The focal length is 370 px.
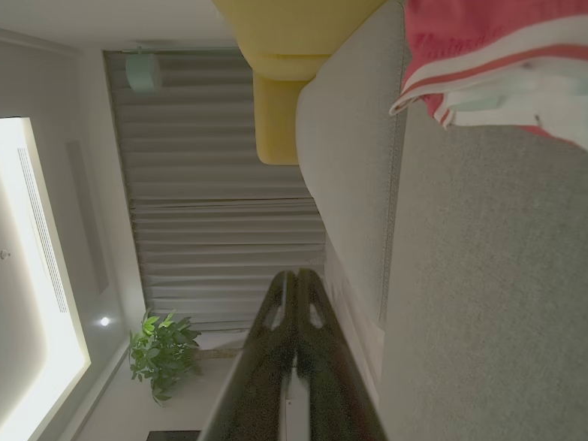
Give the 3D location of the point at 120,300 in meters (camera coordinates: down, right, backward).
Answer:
(0.893, -1.924, -4.036)

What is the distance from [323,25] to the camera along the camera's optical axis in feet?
3.012

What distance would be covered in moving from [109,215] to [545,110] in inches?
161.27

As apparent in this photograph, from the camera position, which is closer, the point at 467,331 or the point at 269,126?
the point at 467,331

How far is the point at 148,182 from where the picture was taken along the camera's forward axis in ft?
12.252

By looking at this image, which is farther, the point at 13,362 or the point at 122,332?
the point at 122,332

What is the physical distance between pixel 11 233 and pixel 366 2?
3.098m

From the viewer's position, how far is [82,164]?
11.466 ft

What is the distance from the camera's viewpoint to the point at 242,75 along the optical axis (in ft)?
11.501

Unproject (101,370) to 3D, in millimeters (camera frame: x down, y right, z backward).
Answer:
(1494, -1932, -3565)

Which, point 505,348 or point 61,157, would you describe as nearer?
point 505,348

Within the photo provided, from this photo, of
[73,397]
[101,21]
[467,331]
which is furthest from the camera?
[73,397]

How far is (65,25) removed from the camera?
93.30 inches

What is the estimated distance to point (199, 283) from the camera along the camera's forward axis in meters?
4.052

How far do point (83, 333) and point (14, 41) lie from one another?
2.388m

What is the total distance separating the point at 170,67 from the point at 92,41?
0.684 m

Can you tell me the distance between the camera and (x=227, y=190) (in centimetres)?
378.7

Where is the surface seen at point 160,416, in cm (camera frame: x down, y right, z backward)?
(166.0, -113.3, -299.2)

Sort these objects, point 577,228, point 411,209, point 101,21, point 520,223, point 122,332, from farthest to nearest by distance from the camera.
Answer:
point 122,332, point 101,21, point 411,209, point 520,223, point 577,228

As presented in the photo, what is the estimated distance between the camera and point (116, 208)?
372.3cm

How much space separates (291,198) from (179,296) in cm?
166.9

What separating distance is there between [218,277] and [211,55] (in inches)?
86.06

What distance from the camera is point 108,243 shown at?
12.570 ft
